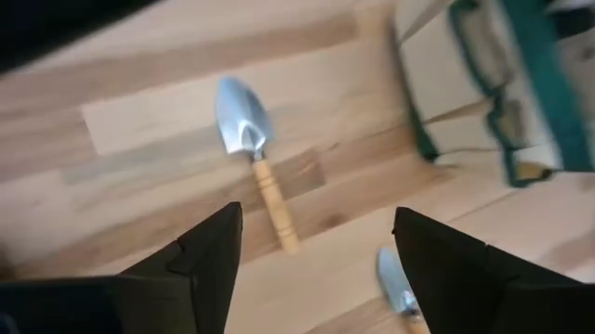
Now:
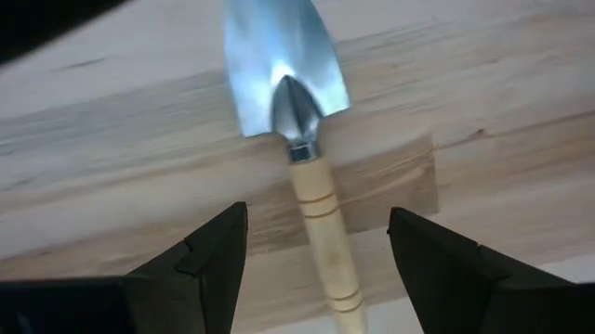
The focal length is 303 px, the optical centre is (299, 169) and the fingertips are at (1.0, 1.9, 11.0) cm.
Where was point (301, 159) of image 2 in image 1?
[256, 160]
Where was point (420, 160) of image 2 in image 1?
[312, 160]
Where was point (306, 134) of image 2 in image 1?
[257, 149]
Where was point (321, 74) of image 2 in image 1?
[261, 123]
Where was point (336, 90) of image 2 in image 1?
[269, 129]
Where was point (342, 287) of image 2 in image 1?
[283, 221]
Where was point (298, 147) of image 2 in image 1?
[255, 155]
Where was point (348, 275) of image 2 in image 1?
[285, 215]
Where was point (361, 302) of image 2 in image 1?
[296, 231]
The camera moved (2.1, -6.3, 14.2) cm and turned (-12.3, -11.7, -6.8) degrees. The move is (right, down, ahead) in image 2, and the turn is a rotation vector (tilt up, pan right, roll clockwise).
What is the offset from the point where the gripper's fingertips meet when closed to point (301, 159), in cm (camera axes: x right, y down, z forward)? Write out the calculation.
In image 1: (256, 160)
Lens distortion: small
Without the rotation = (256, 160) rotated by (12.3, 11.7, 6.8) degrees = (323, 92)
Parallax in y = 92 - 159 = -67 px
Pixels from centre = 92 - 169 = -77 px
Depth = (focal length * move down - pixels from centre * move ahead) / parallax = (303 * (-6.3) - (-77) * 14.2) / (-67) = (-1908.9 - (-1093.4)) / (-67) = -815.5 / (-67) = 12.2 cm
Right of the camera = (x - centre x) * depth / focal length = (301 - 299) * 12.2 / 303 = 0.1 cm
Down from the camera = (y - centre y) * depth / focal length = (159 - 169) * 12.2 / 303 = -0.4 cm
Offset = (right, down, depth) - fingertips = (0.1, -0.4, 12.2) - (1.0, 1.9, 11.0) = (-0.9, -2.3, 1.2) cm
Would closing now pinch that exact spot? no
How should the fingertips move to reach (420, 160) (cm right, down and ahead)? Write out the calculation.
In image 1: (312, 160)
Lens distortion: small
Without the rotation = (312, 160) rotated by (12.3, 11.7, 6.8) degrees = (382, 98)
Parallax in y = 98 - 160 = -62 px
Pixels from centre = 98 - 169 = -71 px
Depth = (focal length * move down - pixels from centre * move ahead) / parallax = (303 * (-6.3) - (-71) * 14.2) / (-62) = (-1908.9 - (-1008.2)) / (-62) = -900.7 / (-62) = 14.5 cm
Right of the camera = (x - centre x) * depth / focal length = (420 - 299) * 14.5 / 303 = 5.8 cm
Down from the camera = (y - centre y) * depth / focal length = (160 - 169) * 14.5 / 303 = -0.4 cm
Offset = (right, down, depth) - fingertips = (5.8, -0.4, 14.5) - (1.0, 1.9, 11.0) = (4.8, -2.3, 3.5) cm
Would closing now pinch that exact spot? no
